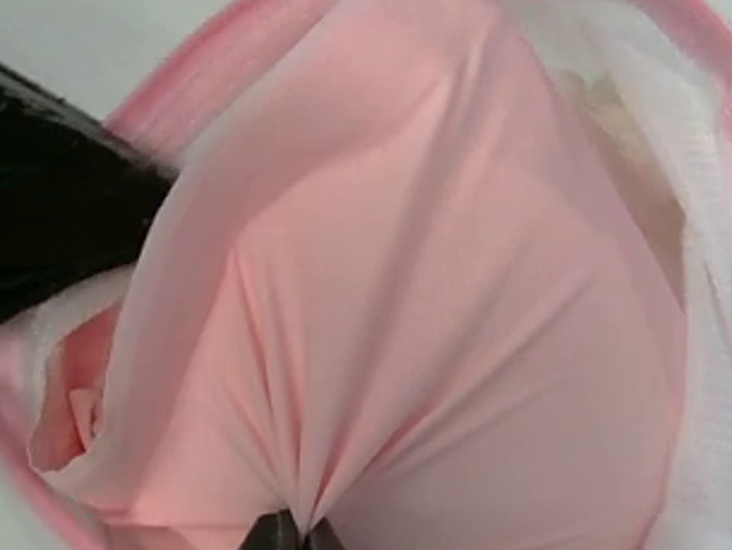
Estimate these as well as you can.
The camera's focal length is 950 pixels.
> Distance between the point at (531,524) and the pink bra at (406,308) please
Approximately 4.0 cm.
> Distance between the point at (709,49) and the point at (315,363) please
Approximately 9.1 cm.
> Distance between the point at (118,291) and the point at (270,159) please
Approximately 4.5 cm.
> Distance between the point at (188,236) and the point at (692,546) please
Approximately 9.5 cm.
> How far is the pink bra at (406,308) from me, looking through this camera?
Approximately 14.6 cm.
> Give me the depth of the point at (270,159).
Approximately 15.0 cm.
